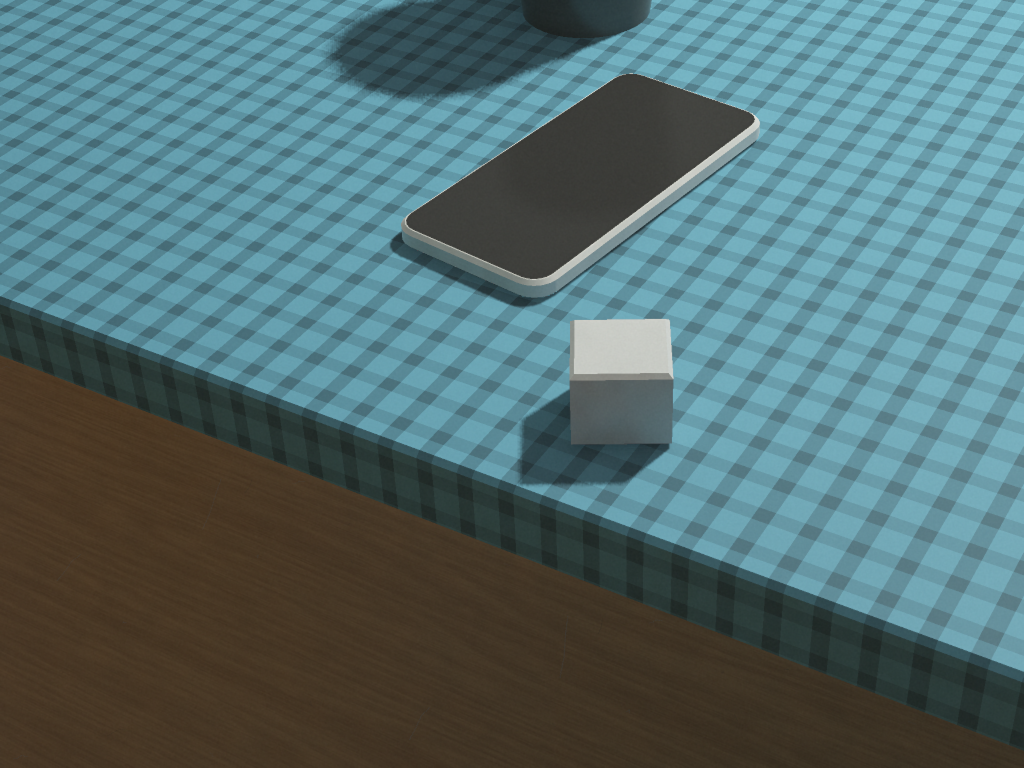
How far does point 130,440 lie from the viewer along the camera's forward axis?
5.365 ft

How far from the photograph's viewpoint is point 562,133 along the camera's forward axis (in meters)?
0.698

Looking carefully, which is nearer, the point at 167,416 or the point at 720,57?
the point at 167,416

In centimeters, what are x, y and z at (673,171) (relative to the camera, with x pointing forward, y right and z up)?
(67.2, 6.1, 8.1)

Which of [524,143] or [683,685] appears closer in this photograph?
[524,143]

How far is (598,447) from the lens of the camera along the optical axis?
22.03 inches

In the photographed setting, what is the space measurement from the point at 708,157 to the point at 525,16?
0.154 meters

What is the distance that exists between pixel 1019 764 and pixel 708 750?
0.228m

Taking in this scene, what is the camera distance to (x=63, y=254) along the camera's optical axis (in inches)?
25.95

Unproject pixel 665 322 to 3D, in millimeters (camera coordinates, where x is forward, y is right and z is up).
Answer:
(562, 49, 20)

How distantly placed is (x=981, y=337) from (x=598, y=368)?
0.466ft

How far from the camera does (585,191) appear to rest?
664 mm

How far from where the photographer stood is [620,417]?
552 mm

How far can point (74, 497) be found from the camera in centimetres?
157.5

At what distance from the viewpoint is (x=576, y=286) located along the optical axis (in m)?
0.630

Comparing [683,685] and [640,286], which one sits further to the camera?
[683,685]

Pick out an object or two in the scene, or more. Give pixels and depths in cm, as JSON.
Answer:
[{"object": "phone", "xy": [579, 184], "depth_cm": 66.8}]

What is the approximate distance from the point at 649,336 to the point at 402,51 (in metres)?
0.270
